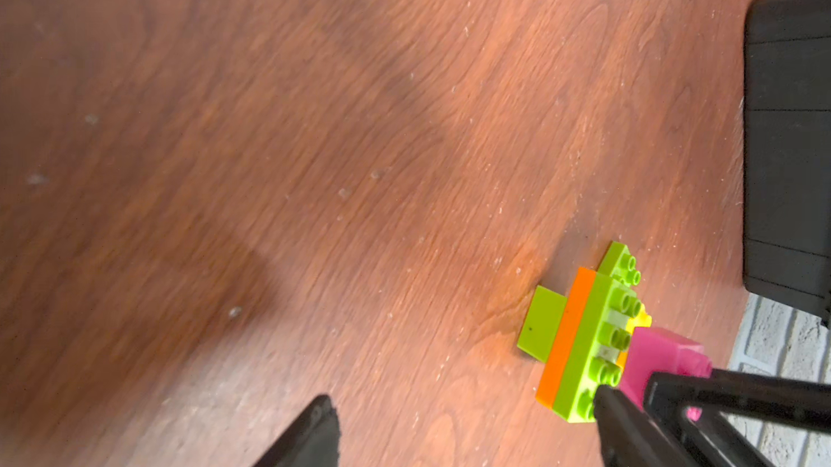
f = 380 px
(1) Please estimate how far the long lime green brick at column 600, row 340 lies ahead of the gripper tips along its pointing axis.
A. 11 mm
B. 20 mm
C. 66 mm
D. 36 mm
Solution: C
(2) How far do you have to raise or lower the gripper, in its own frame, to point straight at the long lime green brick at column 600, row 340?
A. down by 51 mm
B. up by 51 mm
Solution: A
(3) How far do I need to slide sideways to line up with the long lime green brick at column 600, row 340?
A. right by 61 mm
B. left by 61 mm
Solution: A
